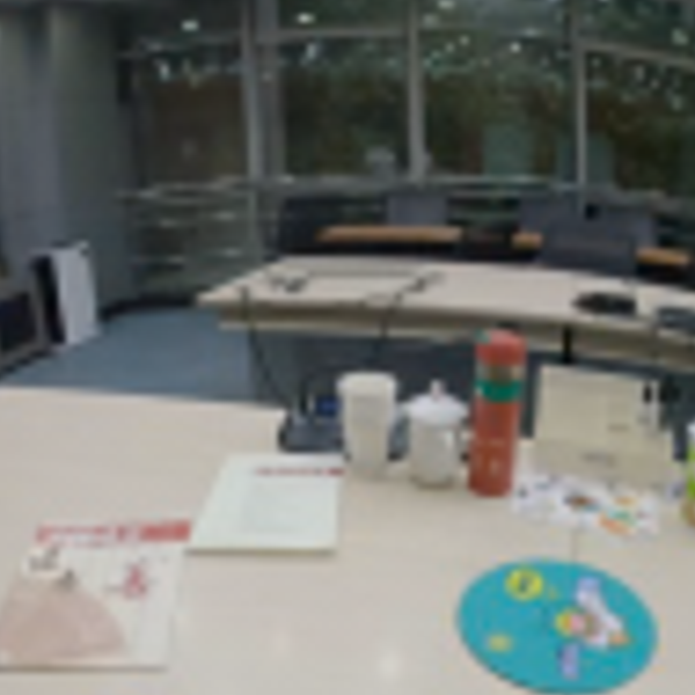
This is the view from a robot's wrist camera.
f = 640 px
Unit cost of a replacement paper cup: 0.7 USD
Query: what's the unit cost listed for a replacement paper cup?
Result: A replacement paper cup is listed at 0.7 USD.
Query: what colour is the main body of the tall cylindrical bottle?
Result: red-orange
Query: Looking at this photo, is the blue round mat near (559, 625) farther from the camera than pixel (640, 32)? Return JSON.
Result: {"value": false}
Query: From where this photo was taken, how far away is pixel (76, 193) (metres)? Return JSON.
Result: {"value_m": 4.80}
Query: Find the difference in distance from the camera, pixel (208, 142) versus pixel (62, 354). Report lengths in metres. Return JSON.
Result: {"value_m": 1.06}
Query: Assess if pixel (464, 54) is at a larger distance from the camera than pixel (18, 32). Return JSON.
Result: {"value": true}
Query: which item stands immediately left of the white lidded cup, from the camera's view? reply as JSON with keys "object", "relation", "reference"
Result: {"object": "tall white cup", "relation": "left of", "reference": "white lidded cup"}
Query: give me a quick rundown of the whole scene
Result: Looks like a meeting room with pale tables and big windows at the back. The near table has some printed papers or booklets, cups, a tall bottle and a round flat disc with cartoon-like graphics. A second table with dark items on it and some chairs are further back.
